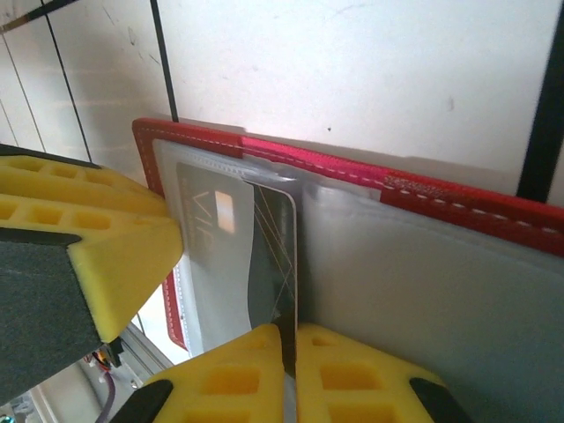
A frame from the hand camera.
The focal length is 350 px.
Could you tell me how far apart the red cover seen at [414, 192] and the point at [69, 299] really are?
3.6 inches.

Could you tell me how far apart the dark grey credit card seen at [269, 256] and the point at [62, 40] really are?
5.8 inches.

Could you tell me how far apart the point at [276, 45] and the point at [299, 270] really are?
2.1 inches.

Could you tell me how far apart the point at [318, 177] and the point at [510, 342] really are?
1.9 inches.

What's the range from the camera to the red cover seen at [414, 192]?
2.4 inches.

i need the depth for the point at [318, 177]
3.1 inches.

